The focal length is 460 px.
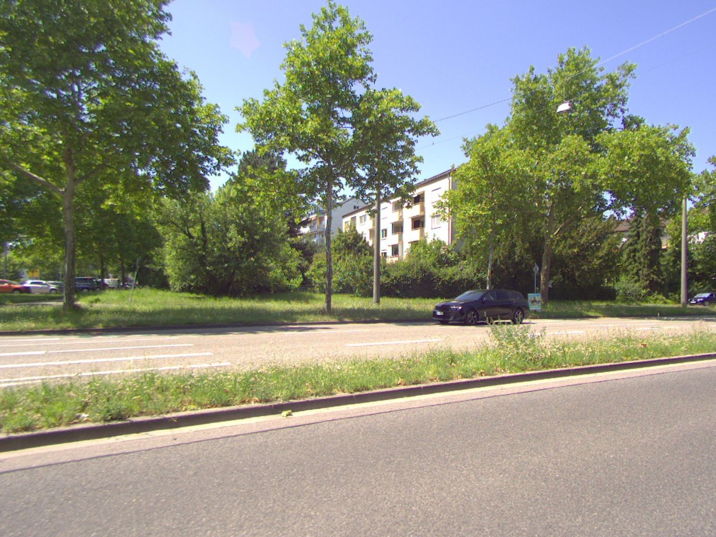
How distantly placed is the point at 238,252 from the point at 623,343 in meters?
30.0

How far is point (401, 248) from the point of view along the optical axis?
2264 inches

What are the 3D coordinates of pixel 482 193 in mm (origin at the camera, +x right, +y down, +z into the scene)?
(7000, -4061, 26269)

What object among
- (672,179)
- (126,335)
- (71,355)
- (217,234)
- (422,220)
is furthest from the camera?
(422,220)

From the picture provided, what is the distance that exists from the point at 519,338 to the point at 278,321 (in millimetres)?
10788

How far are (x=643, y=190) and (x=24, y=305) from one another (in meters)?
33.8

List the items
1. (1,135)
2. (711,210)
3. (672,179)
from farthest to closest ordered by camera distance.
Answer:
(711,210) > (672,179) > (1,135)

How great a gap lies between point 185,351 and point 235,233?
25.3 metres

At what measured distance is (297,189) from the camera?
21.5 metres

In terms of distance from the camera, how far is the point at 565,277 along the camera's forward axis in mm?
49147

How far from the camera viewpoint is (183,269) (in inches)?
1408

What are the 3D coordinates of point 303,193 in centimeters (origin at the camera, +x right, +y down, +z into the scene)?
(-269, -357, 2292)

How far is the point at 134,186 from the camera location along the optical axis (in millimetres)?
20570

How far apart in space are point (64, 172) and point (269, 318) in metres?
12.1

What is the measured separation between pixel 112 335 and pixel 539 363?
32.2 ft

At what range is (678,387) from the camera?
21.7 feet

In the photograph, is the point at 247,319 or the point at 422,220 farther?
the point at 422,220

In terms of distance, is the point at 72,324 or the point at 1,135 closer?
the point at 72,324

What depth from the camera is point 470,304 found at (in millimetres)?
18835

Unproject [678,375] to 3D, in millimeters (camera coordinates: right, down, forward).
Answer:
(5095, 1642, 7421)

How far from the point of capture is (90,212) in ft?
145

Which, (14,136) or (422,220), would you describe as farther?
(422,220)

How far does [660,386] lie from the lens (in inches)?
261
